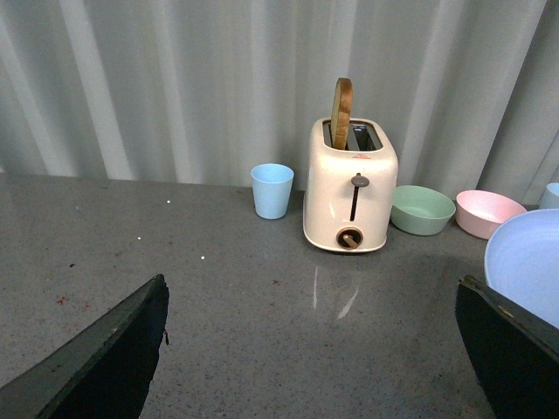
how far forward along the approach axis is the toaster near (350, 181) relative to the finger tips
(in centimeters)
36.2 centimeters
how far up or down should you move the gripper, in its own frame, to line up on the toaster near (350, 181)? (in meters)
Down 0.131 meters
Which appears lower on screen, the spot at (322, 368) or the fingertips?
The spot at (322, 368)
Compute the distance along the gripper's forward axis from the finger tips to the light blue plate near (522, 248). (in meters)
0.219 meters
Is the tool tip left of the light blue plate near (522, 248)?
Yes
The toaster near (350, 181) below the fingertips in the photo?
No
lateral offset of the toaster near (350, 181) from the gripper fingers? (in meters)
Right 0.090 meters
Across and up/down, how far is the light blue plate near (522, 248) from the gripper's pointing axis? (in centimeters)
Right 24.8 centimeters, down 14.3 centimeters
